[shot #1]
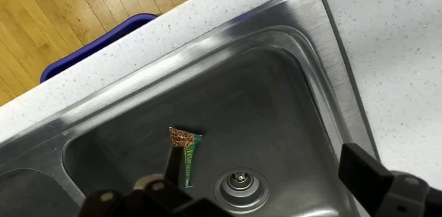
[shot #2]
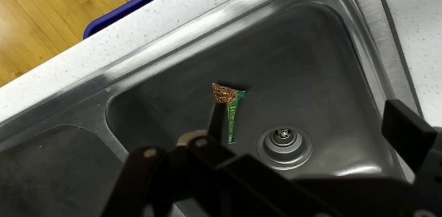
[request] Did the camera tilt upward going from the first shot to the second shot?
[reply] No
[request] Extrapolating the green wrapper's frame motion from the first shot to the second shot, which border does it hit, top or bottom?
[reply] Top
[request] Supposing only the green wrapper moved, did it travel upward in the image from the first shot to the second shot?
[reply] Yes
